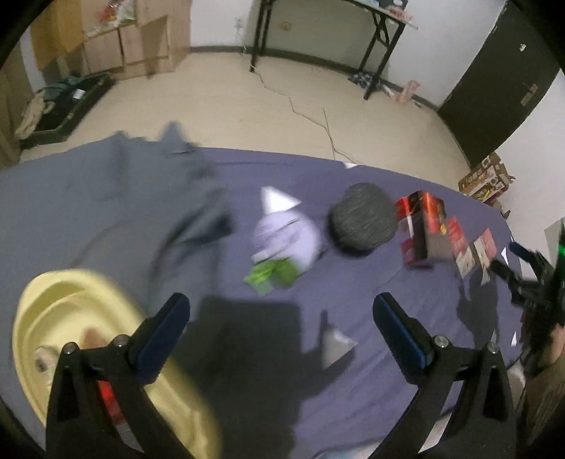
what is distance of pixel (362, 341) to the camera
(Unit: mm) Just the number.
189
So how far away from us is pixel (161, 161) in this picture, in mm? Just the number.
164
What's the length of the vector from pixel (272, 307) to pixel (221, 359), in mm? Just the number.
67
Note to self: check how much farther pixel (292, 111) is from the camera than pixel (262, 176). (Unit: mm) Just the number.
834
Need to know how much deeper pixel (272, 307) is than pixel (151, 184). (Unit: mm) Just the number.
33
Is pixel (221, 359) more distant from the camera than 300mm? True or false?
False.
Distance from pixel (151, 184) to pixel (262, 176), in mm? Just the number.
121
